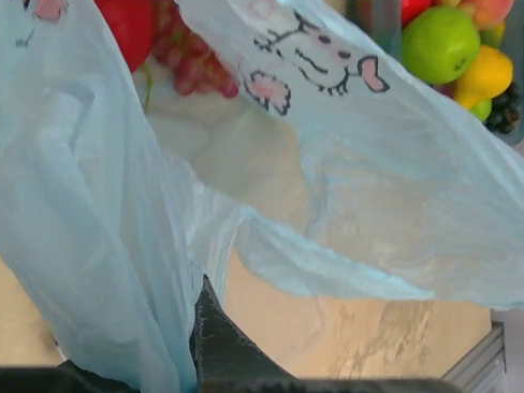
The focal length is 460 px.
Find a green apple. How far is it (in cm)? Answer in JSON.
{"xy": [440, 38], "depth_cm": 47.0}
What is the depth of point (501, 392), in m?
0.829
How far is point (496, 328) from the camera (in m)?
0.822
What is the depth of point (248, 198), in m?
0.462
